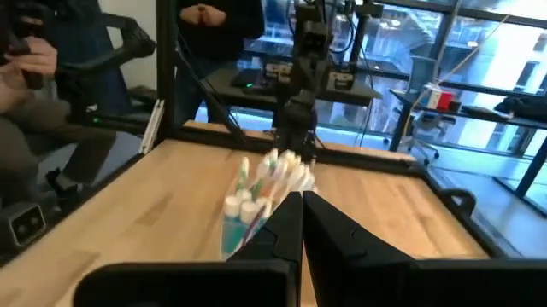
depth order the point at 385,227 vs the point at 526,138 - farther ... the point at 526,138
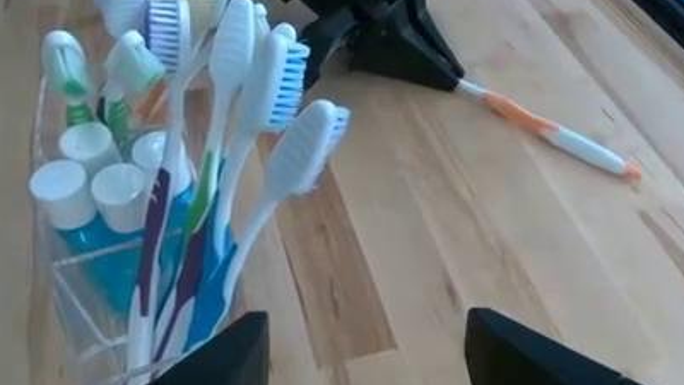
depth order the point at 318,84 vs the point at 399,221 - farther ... the point at 318,84
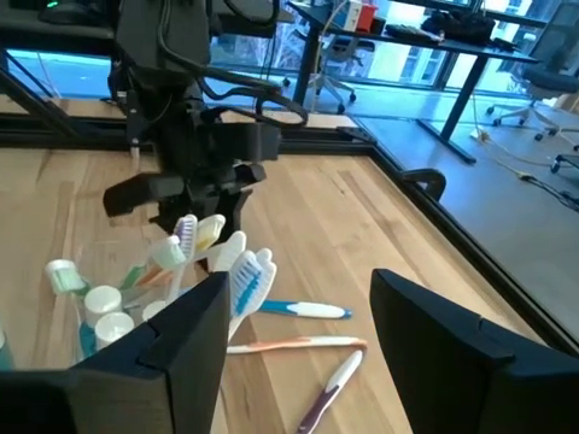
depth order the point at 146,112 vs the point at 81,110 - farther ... the point at 81,110
